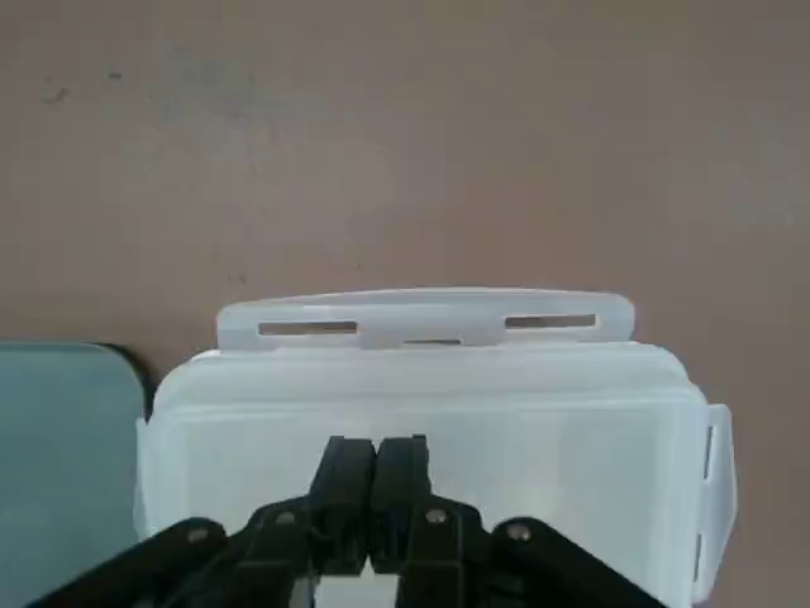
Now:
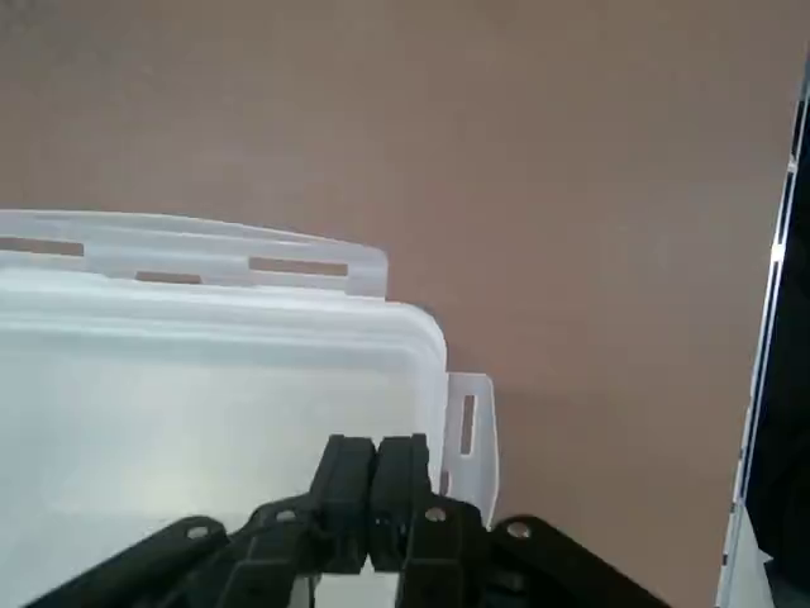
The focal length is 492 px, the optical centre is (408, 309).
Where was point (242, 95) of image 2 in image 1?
[405, 130]
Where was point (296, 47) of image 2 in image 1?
[453, 76]
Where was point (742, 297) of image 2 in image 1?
out of view
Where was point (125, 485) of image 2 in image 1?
hidden
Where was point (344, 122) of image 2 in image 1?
[504, 146]
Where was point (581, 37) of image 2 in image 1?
[735, 28]
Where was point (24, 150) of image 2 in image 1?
[213, 207]
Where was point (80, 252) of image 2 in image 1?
[352, 329]
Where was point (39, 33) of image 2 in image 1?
[217, 95]
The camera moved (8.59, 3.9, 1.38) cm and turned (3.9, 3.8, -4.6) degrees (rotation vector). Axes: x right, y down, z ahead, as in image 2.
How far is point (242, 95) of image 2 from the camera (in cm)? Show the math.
Same point in image 1: (405, 130)
Lens distortion: small
With the camera's turn undone = (405, 130) rotated by (-3.9, -3.8, 4.6) degrees = (386, 166)
Shift in x = 386 − 242 = 144 px
Pixels from centre = 386 − 408 = -22 px
Depth = (focal length × move right − pixels from centre × move ahead) / shift = (492 × 8.59 − (-22) × 1.38) / 144 = (4226.28 − (-30.36)) / 144 = 4256.64 / 144 = 29.6 cm
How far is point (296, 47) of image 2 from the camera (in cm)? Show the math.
Same point in image 1: (453, 76)
Lens distortion: small
With the camera's turn undone = (453, 76) rotated by (-3.9, -3.8, 4.6) degrees = (436, 120)
Shift in x = 436 − 296 = 140 px
Pixels from centre = 436 − 408 = 28 px
Depth = (focal length × move right − pixels from centre × move ahead) / shift = (492 × 8.59 − 28 × 1.38) / 140 = (4226.28 − 38.64) / 140 = 4187.64 / 140 = 29.9 cm
